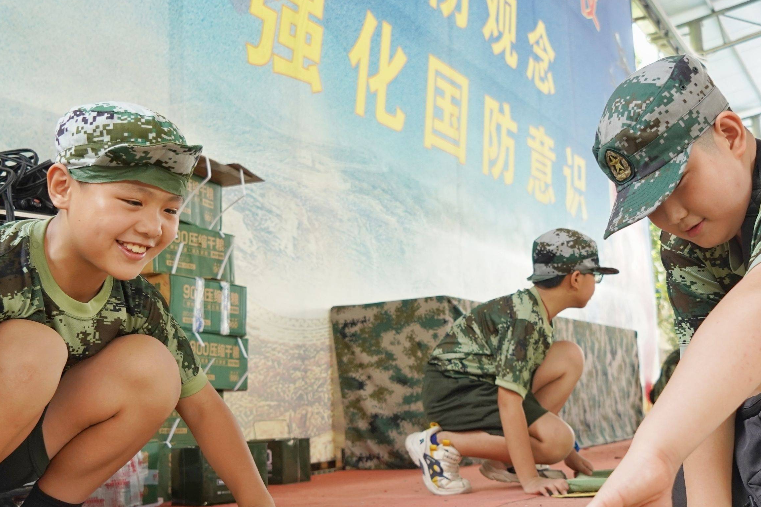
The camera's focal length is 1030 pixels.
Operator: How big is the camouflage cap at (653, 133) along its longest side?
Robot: About 0.23 m
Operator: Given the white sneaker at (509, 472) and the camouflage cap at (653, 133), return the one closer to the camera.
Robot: The camouflage cap
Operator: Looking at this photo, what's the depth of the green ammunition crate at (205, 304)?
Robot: About 2.59 m
